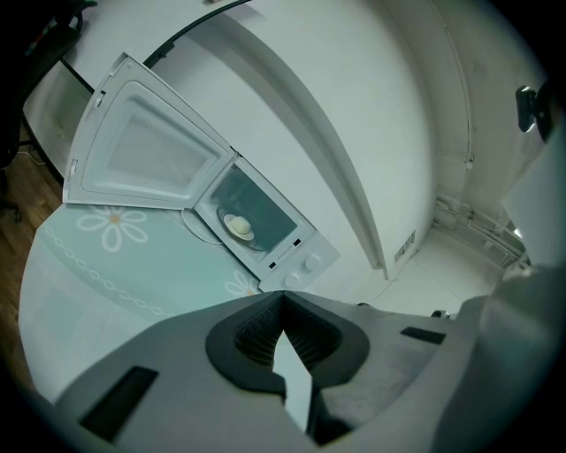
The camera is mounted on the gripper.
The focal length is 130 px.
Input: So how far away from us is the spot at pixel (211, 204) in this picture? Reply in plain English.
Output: The spot at pixel (211, 204) appears at a camera distance of 45.4 cm.
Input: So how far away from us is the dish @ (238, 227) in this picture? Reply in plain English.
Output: The dish @ (238, 227) appears at a camera distance of 43.6 cm.
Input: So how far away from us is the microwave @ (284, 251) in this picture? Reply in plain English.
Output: The microwave @ (284, 251) appears at a camera distance of 37.7 cm.
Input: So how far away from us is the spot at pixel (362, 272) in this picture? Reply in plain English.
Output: The spot at pixel (362, 272) appears at a camera distance of 182.7 cm.
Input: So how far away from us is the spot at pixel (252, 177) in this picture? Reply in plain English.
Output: The spot at pixel (252, 177) appears at a camera distance of 37.8 cm.
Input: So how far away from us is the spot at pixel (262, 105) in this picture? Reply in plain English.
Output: The spot at pixel (262, 105) appears at a camera distance of 57.2 cm.
